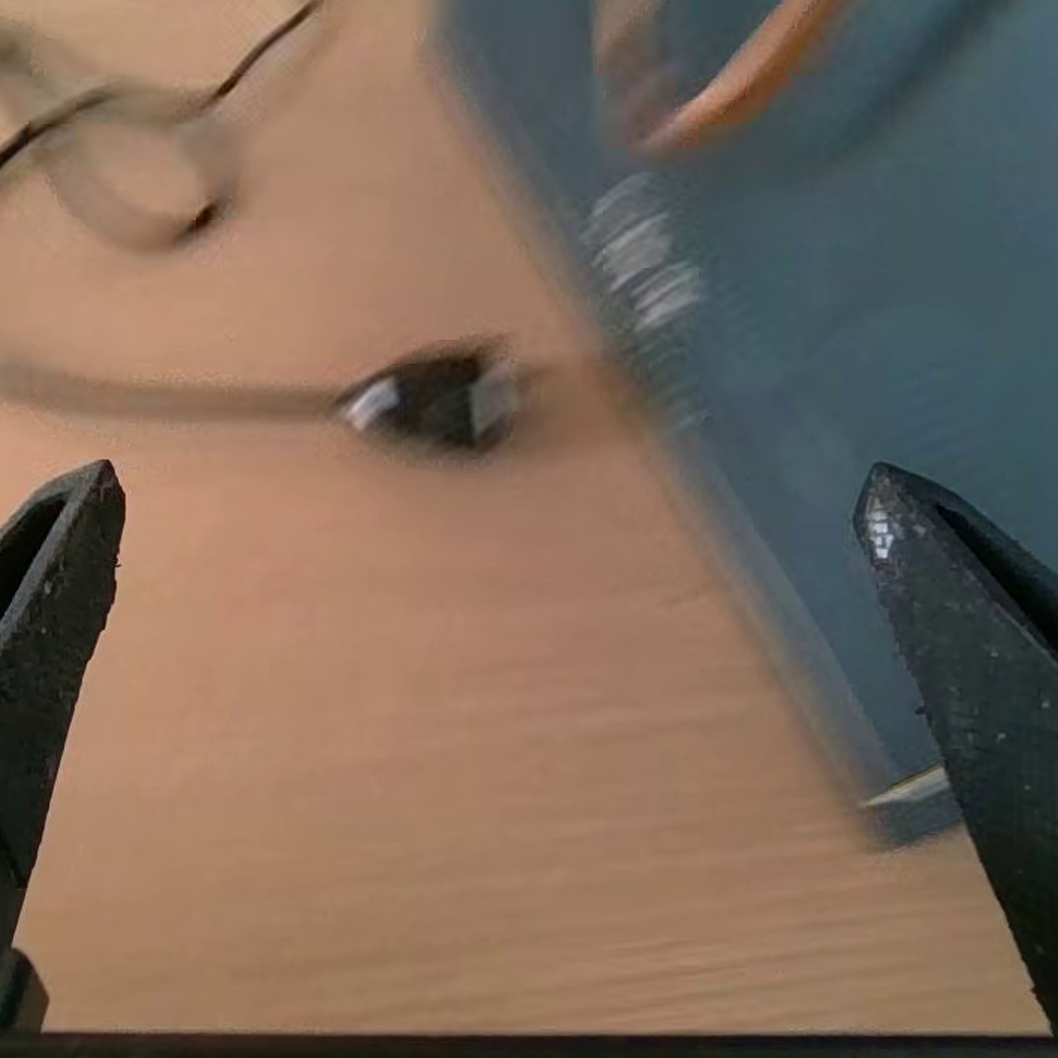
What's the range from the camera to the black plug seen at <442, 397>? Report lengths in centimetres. 28.0 cm.
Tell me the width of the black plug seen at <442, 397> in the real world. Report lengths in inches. 1.0 in.
